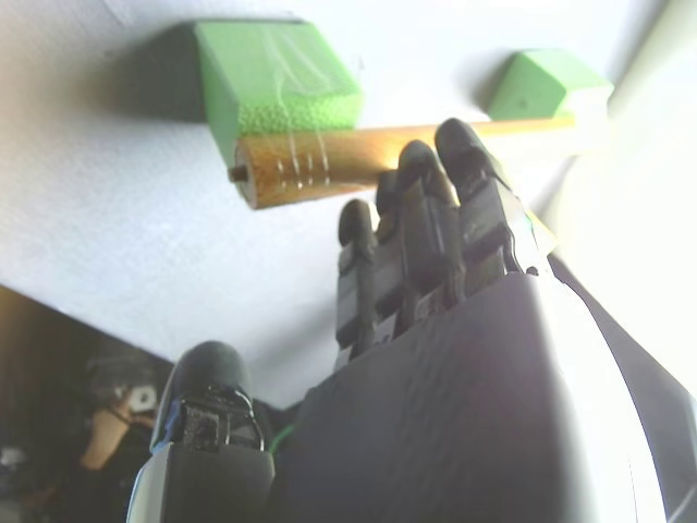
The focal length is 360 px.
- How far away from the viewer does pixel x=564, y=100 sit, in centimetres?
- 26.6cm.
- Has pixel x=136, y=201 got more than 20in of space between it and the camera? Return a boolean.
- False
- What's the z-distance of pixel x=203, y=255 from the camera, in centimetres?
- 29.5cm.
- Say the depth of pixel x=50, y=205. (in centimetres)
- 20.8cm.
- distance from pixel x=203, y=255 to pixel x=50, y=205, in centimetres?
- 10.3cm.
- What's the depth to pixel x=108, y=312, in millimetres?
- 289mm.
